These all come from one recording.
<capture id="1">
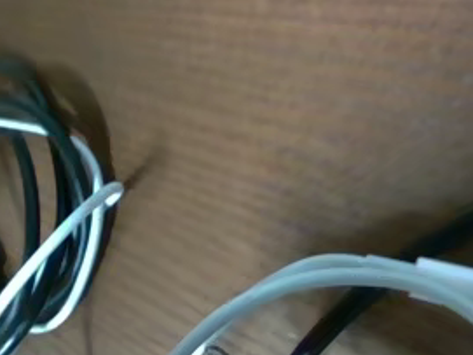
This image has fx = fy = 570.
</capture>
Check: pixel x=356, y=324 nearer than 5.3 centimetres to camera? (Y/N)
N.
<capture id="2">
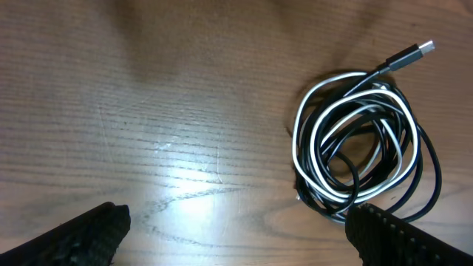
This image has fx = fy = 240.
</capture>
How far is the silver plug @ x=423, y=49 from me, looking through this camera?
Seen from the camera, the silver plug @ x=423, y=49 lies at a depth of 15.0 centimetres.
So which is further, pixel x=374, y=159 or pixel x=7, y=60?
Between pixel x=7, y=60 and pixel x=374, y=159, the one that lies farther from the camera is pixel x=374, y=159.
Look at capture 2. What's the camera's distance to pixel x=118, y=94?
In camera coordinates, pixel x=118, y=94 has a depth of 16.9 centimetres.
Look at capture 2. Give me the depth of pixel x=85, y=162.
The distance from the camera to pixel x=85, y=162 is 18.2 centimetres.
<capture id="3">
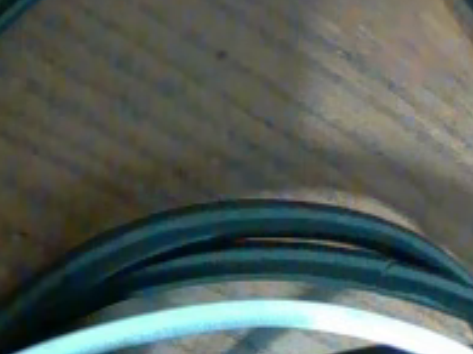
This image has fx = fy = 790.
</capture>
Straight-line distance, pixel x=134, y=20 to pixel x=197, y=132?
The distance from pixel x=134, y=20 to pixel x=197, y=132 is 1.6 centimetres.
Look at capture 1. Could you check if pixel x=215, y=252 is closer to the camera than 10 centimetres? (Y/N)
N.
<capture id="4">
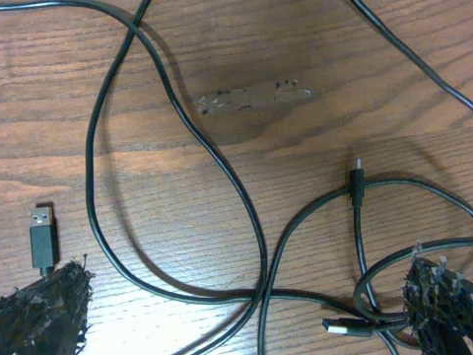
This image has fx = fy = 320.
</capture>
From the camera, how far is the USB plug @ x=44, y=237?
The distance between the lens and the USB plug @ x=44, y=237 is 21.4 centimetres.
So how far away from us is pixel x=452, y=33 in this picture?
Pixel x=452, y=33 has a depth from the camera of 24.4 centimetres.
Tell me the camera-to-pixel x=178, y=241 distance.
Along the camera's viewing axis, pixel x=178, y=241 is 22.3 centimetres out.
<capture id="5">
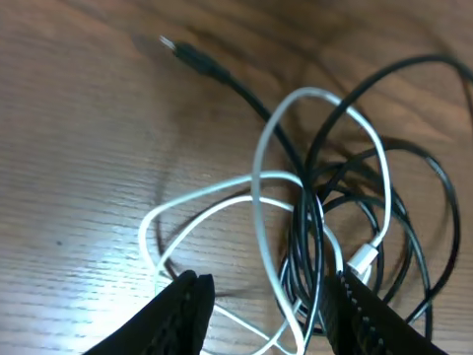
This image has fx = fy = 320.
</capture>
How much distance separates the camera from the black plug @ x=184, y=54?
The distance from the camera to the black plug @ x=184, y=54 is 17.0 centimetres.
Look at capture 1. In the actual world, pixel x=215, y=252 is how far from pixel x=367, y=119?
The segment joining pixel x=215, y=252 and pixel x=367, y=119 has a length of 4.6 centimetres.
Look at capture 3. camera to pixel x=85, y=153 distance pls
From where the picture was taken, pixel x=85, y=153 is about 8.6 centimetres away.
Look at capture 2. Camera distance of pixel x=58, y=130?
Measured from the camera, pixel x=58, y=130 is 16.9 centimetres away.
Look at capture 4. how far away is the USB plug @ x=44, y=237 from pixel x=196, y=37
The estimated distance from the USB plug @ x=44, y=237 to pixel x=196, y=37 is 17.4 centimetres.
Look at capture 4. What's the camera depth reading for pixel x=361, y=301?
Relative to the camera, pixel x=361, y=301 sits at a depth of 20.7 centimetres.
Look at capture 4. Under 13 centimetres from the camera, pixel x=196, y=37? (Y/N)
N.
